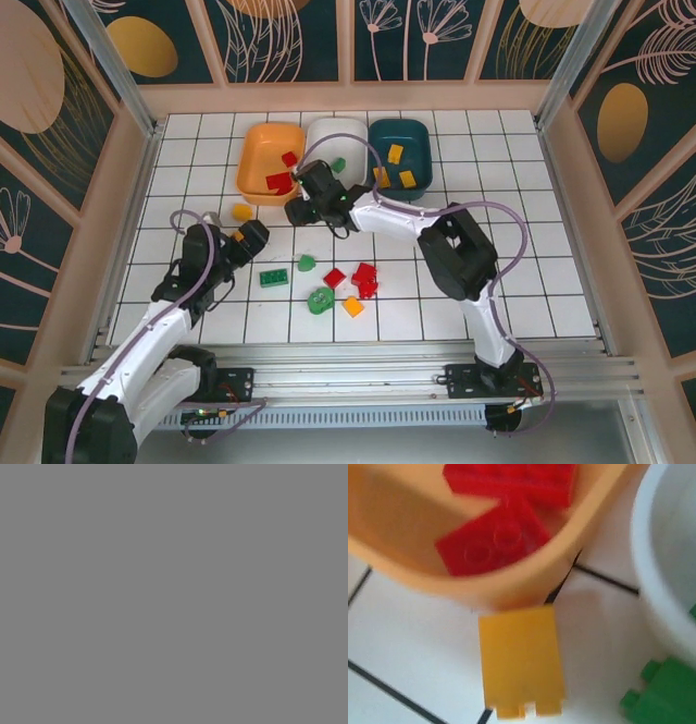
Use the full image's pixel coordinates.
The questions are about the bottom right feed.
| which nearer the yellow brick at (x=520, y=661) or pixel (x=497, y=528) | yellow brick at (x=520, y=661) |
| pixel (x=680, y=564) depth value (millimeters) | 185 |
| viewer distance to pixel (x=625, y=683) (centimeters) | 17.3 |
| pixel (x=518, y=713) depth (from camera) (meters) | 0.151 |
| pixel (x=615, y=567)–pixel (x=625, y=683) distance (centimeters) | 5.6 |
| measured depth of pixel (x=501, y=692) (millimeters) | 148 |
